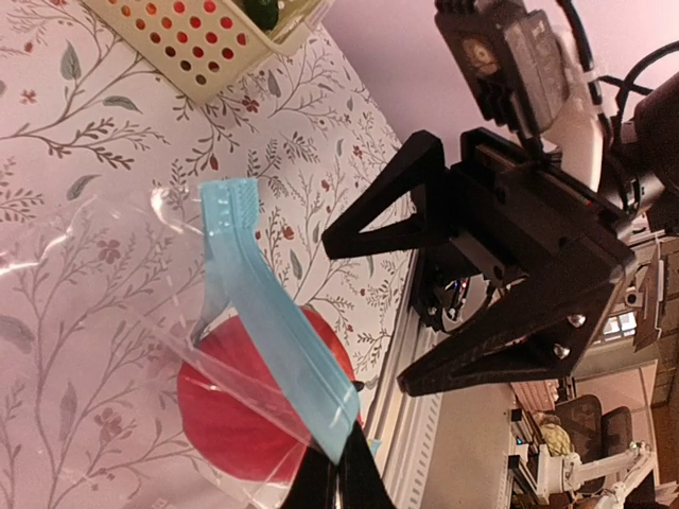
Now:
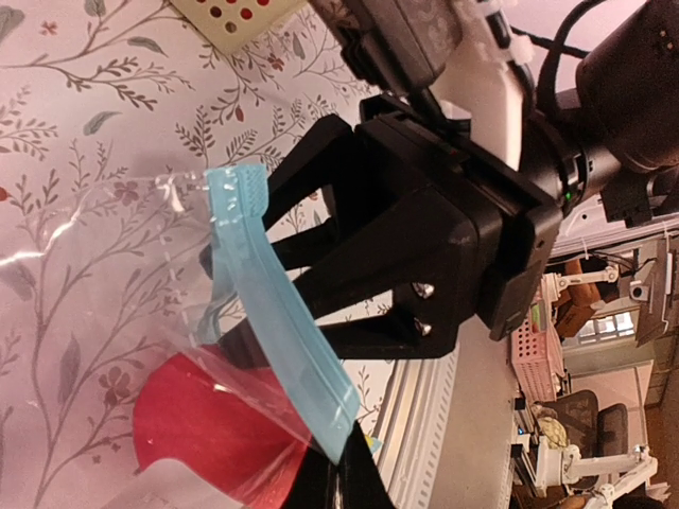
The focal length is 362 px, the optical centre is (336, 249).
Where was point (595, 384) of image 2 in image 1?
[600, 387]
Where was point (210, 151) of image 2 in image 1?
[186, 203]
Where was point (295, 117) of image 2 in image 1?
[270, 158]
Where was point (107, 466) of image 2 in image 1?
[104, 492]
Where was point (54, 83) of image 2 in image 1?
[37, 151]
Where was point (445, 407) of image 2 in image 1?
[432, 426]
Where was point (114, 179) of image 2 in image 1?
[97, 240]
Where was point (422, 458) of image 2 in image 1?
[408, 477]
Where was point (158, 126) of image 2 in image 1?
[136, 184]
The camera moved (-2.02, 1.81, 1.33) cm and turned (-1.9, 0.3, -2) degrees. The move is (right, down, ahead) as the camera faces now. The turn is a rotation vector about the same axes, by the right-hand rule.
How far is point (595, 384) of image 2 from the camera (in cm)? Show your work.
In image 1: (600, 387)
Lens distortion: too large to triangulate
Estimated depth: about 270.1 cm
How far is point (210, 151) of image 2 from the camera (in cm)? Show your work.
In image 1: (186, 203)
Lens distortion: too large to triangulate
Estimated depth: about 19.8 cm
